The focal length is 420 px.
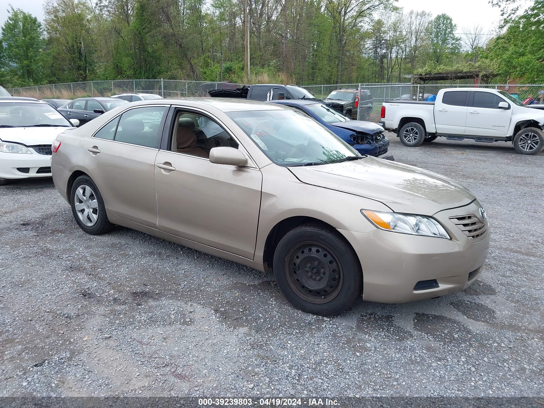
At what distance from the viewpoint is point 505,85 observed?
1511 centimetres

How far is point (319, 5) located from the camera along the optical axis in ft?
156

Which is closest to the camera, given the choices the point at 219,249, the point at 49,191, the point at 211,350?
the point at 211,350

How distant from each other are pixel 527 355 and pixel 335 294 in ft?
4.43

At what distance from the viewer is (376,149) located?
928 centimetres

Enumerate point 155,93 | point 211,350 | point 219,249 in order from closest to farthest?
point 211,350, point 219,249, point 155,93

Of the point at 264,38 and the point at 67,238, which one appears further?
the point at 264,38

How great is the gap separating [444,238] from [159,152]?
108 inches

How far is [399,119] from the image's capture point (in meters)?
14.2

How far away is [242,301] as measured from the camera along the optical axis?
362cm

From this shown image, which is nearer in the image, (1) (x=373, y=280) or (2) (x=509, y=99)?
(1) (x=373, y=280)

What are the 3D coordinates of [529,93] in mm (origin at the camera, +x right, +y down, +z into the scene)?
(10211, -4388, 16719)

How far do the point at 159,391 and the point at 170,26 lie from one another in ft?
155

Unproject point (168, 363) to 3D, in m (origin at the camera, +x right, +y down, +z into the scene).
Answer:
(-0.68, 1.05, 2.77)

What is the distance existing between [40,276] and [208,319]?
1863mm

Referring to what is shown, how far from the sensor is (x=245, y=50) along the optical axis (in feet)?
92.6

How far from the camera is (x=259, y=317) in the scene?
3.36 m

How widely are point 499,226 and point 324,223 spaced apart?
12.4 feet

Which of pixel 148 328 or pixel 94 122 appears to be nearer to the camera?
pixel 148 328

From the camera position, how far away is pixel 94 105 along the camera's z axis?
15.4 m

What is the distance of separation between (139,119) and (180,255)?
5.06ft

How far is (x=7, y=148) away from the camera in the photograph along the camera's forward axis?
7.41 m

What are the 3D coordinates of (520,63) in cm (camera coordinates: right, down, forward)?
(1063, -601, 1805)
